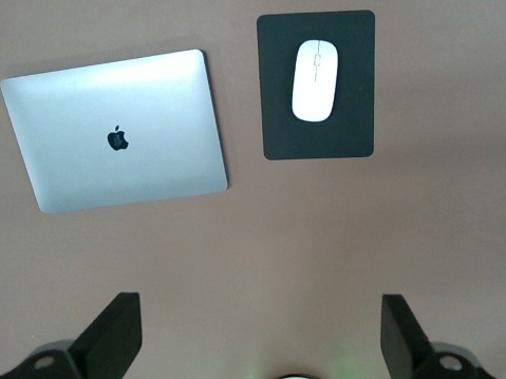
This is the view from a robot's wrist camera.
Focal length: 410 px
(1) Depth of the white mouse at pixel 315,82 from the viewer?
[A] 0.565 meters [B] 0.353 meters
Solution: A
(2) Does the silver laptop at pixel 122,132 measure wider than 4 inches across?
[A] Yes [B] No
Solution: A
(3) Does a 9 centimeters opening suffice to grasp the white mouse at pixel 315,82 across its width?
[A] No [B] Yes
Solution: B
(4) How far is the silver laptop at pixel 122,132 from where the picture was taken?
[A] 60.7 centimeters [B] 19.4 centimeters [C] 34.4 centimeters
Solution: A
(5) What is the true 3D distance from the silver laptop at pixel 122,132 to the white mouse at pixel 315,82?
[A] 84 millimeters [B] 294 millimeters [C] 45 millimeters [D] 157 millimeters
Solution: B
